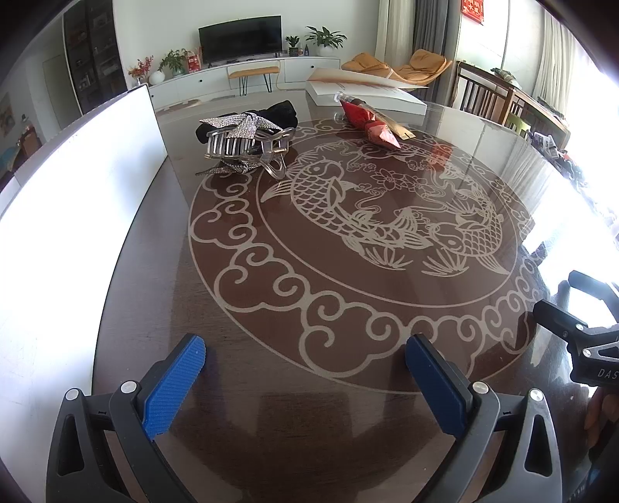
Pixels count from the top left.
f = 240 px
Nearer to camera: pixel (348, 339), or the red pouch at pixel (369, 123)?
Pixel (348, 339).

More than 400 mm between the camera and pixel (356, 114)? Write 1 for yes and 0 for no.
0

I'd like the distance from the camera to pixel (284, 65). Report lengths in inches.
73.0 in.

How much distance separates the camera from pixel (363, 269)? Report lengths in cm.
14.4 cm.

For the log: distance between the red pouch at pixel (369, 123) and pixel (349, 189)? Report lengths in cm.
11.7 cm.

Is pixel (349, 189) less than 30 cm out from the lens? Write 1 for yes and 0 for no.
1

